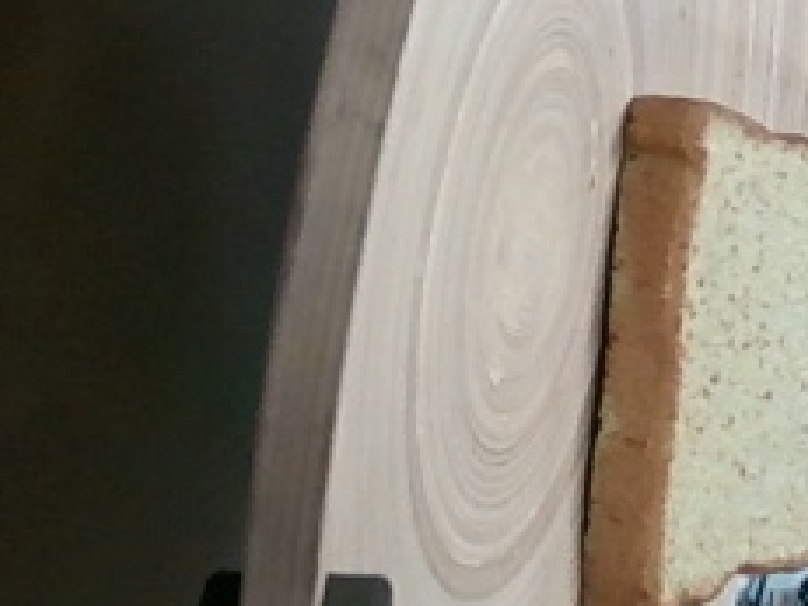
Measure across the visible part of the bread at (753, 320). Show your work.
Actual span ≈ 10.1 cm
Opposite edges: (728, 580), (771, 134)
Span in pixels = √((771 − 728)² + (580 − 134)²) = 448 px
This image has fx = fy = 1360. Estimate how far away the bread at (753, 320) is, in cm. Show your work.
Distance = focal length × actual span ÷ span in pixels = 1360 × 10.1 ÷ 448 = 30.7 cm
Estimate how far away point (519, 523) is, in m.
0.249
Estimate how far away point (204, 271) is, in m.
0.233
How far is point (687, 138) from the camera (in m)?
0.281
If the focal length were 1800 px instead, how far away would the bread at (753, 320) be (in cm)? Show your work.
Distance = focal length × actual span ÷ span in pixels = 1800 × 10.1 ÷ 448 = 40.6 cm
